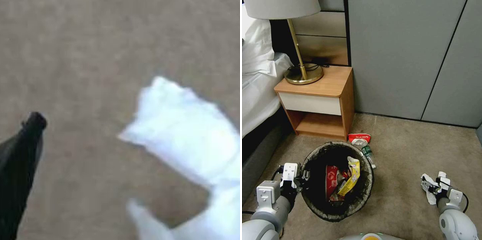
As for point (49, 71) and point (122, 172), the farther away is point (49, 71).
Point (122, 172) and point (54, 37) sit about 9.4 centimeters from each other.
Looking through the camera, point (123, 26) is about 26.6 centimeters away.
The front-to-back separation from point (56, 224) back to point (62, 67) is 4.2 centimeters.
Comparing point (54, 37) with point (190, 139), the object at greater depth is point (54, 37).
